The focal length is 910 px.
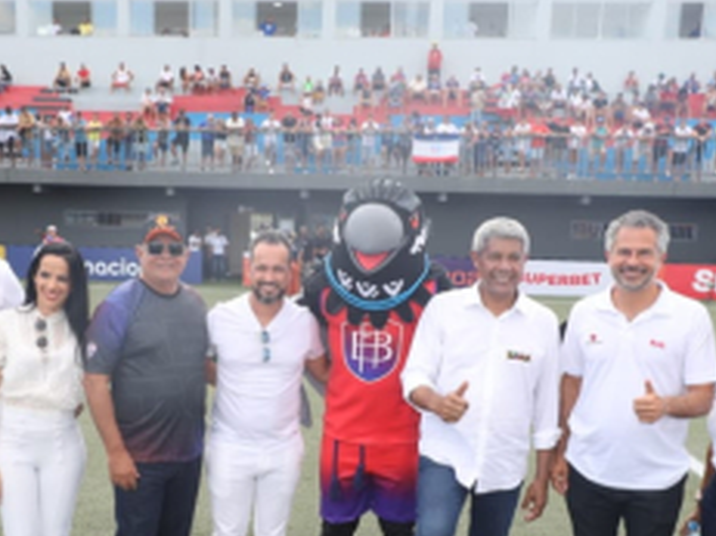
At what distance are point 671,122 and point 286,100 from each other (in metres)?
11.9

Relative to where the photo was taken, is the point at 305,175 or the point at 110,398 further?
the point at 305,175

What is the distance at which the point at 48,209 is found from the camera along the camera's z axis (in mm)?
25038

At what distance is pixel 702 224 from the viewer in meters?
25.4

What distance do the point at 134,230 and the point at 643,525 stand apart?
22698 mm

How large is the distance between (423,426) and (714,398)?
1205 mm

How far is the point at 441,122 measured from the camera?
27.4 m

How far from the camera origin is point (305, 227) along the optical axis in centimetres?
2480

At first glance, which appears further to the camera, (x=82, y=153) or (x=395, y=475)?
(x=82, y=153)

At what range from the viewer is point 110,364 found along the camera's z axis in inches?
152

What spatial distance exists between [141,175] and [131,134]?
1.15m

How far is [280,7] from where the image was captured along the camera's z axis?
3210 centimetres

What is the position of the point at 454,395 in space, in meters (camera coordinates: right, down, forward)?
(0.40, 0.55, 3.87)

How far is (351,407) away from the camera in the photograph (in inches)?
164

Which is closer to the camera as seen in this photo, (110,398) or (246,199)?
(110,398)

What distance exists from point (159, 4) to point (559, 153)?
1577 cm

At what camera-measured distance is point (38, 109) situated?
29.1 metres

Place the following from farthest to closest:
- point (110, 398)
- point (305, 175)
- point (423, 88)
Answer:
point (423, 88) > point (305, 175) > point (110, 398)

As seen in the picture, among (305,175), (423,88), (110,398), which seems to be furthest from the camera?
(423,88)

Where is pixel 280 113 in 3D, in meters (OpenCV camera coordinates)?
(-2.45, -4.68, 28.34)

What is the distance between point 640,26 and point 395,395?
29865mm

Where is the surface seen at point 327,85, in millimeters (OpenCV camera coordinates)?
(-1128, -6020, 31057)

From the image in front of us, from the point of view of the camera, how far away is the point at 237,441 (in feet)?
13.6
